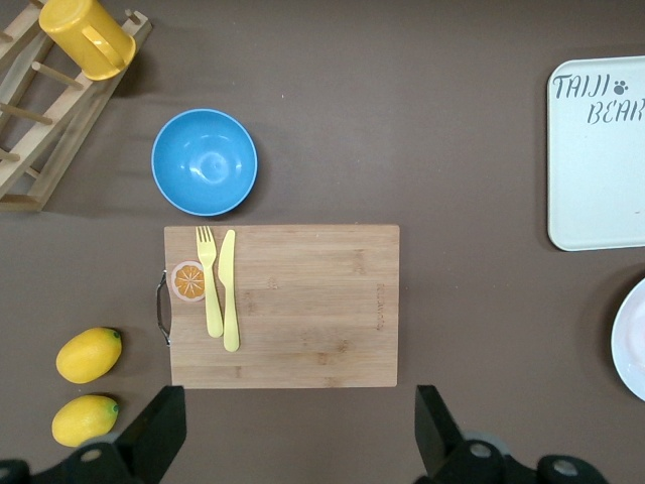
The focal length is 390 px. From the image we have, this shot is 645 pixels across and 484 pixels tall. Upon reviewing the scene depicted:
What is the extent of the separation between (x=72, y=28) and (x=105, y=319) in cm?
37.6

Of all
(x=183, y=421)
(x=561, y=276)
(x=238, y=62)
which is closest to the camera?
(x=183, y=421)

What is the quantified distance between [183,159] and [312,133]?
0.590 feet

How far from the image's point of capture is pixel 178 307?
1.820ft

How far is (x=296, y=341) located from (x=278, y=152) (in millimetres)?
270

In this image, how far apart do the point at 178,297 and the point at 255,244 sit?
0.134 metres

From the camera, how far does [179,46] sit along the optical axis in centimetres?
53.3

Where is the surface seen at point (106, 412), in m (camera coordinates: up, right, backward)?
(-0.233, -0.307, -0.541)

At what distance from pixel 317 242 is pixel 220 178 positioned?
0.530ft

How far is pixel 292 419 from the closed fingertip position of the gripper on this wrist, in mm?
469

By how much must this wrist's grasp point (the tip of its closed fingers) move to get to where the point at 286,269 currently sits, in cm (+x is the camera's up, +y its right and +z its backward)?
(2.9, -4.5, -38.7)

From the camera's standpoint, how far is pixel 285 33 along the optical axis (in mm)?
533

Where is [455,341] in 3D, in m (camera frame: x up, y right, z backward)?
(-0.141, 0.192, -0.580)

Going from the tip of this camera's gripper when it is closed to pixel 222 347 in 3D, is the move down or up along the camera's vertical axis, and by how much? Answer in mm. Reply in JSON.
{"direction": "down", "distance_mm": 83}

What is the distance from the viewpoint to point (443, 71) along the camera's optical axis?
54.2 cm

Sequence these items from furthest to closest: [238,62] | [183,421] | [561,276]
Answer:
[561,276] → [238,62] → [183,421]

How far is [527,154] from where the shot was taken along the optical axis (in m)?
0.555

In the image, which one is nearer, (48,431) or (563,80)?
(563,80)

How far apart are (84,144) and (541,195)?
655mm

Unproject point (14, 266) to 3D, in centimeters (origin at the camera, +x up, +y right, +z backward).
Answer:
(-2.9, -44.9, -55.8)

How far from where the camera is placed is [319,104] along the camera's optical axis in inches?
21.40

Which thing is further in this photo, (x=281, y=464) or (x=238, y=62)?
(x=281, y=464)

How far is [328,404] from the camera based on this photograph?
1.921 feet

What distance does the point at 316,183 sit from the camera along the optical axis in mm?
554

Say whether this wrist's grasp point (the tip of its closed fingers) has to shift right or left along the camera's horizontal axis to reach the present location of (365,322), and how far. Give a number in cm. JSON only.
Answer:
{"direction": "right", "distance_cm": 6.7}

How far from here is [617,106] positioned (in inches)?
21.68
